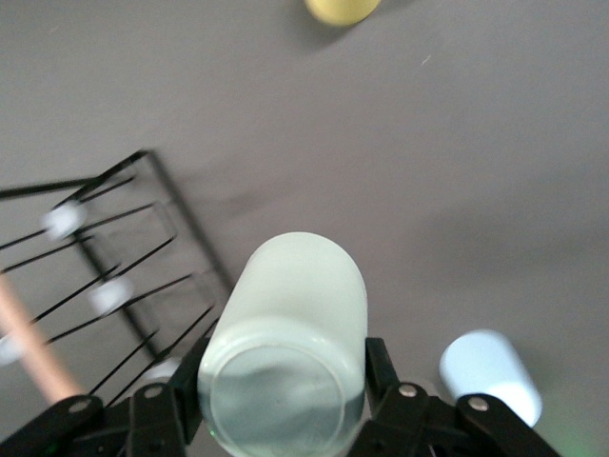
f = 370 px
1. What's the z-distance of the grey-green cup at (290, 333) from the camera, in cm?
11.6
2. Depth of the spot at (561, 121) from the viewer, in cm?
35.4
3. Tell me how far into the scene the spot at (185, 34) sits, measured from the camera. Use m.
0.362
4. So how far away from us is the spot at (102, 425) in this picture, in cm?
10.7
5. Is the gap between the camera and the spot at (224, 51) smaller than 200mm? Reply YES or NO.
NO
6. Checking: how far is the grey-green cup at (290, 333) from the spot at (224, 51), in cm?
33.3
